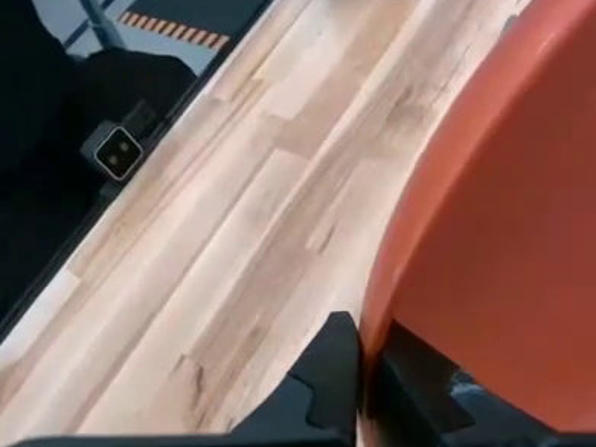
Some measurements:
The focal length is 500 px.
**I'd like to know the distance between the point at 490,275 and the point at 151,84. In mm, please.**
806 millimeters

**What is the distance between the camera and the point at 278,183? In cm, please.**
47 centimeters

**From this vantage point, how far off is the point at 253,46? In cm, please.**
60 centimeters

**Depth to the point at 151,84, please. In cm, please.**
83 centimeters

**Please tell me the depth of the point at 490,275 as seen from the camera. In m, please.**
0.12 meters

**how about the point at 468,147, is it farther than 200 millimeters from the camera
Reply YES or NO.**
NO

